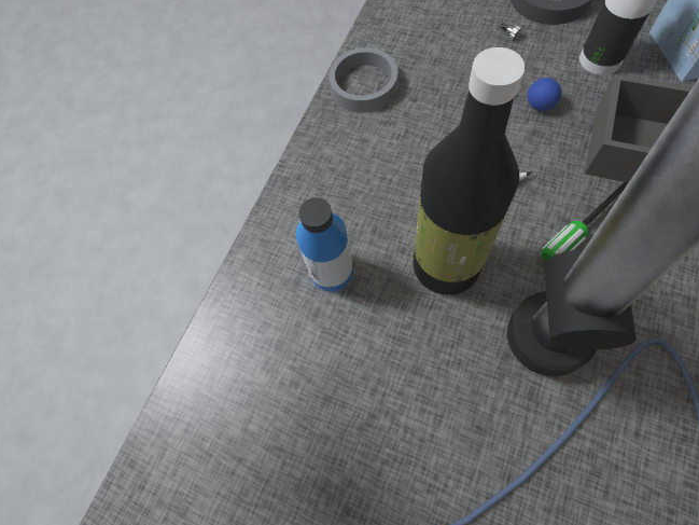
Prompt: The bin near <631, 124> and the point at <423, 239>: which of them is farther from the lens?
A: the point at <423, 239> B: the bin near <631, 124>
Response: B: the bin near <631, 124>

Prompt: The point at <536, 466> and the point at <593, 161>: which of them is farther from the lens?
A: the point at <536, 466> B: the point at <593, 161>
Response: B: the point at <593, 161>

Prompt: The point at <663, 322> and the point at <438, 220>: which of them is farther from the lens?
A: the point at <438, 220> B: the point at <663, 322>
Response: B: the point at <663, 322>

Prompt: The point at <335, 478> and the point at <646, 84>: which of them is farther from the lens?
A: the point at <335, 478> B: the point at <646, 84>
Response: B: the point at <646, 84>

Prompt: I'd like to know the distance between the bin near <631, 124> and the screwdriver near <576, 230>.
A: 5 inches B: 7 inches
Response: B: 7 inches

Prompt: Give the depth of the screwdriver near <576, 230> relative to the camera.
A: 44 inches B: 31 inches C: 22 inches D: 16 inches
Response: C: 22 inches

